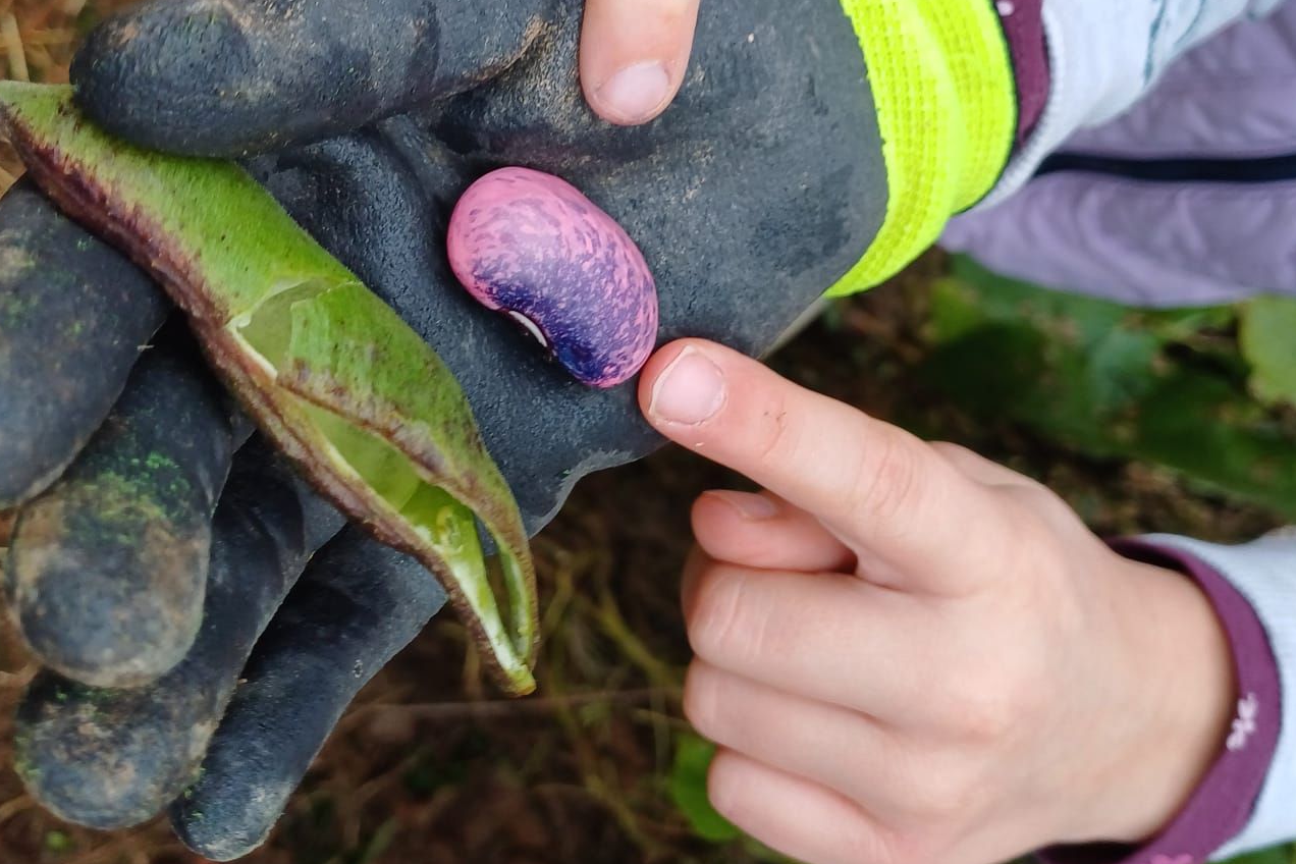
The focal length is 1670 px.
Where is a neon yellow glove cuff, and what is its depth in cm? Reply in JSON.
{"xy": [897, 31], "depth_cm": 21.2}
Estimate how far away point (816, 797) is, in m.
0.245
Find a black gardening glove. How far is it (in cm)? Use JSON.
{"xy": [375, 187], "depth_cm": 18.2}
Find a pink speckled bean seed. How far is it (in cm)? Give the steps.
Pixel: (556, 271)
Edge pixels: (467, 187), (646, 359)
Span in the image = √((646 − 467)² + (359 − 187)²) = 248 px
Actual span ≈ 2.6 cm
Distance = focal length × actual span ÷ span in the image = 1670 × 2.6 ÷ 248 = 17.5 cm
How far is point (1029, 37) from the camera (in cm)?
22.7
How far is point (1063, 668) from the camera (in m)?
0.229
